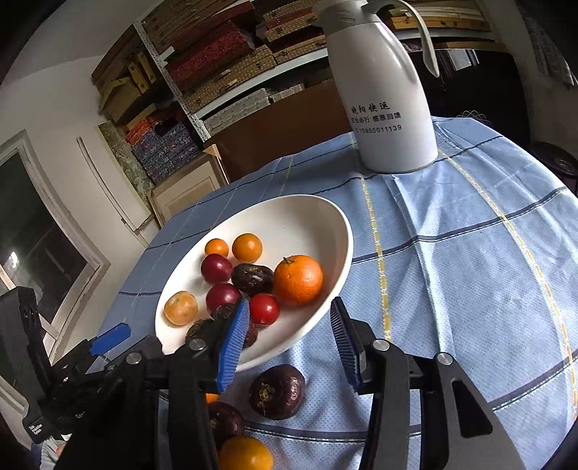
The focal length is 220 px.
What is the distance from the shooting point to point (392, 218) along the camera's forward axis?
0.778ft

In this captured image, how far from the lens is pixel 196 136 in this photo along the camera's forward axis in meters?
1.157

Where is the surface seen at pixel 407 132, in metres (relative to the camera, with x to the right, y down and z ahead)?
(0.164, -0.160, 0.251)

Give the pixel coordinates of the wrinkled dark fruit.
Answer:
[249, 334]

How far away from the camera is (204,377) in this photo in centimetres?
6.1

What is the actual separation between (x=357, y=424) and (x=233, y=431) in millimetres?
90

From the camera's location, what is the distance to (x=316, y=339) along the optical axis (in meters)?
0.176

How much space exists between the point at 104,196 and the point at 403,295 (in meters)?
1.596

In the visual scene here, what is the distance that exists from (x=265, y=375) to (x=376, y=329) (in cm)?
9.3

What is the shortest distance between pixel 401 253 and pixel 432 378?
6.06 inches

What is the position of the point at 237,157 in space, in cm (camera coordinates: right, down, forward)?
(-29.7, -49.4, 114.4)

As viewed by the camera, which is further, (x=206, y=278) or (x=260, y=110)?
(x=260, y=110)

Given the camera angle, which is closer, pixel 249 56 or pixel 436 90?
pixel 249 56

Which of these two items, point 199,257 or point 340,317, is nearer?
point 340,317

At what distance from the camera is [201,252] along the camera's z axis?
12.99 inches

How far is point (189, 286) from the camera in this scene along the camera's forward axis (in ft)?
0.970

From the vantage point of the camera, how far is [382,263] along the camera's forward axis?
0.663 feet

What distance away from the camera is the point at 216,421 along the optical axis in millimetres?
128
